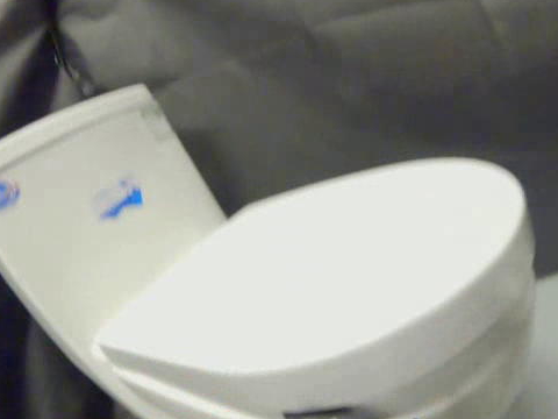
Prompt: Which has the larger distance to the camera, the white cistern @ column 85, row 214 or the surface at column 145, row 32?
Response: the surface at column 145, row 32

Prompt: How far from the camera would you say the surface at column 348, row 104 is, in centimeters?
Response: 65.2 cm

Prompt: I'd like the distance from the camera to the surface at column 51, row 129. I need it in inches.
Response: 17.0 in

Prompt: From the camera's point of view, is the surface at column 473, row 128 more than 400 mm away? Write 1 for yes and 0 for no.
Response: 1

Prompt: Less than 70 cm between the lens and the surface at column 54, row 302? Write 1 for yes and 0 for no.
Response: 1

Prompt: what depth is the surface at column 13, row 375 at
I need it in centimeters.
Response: 45.6 cm

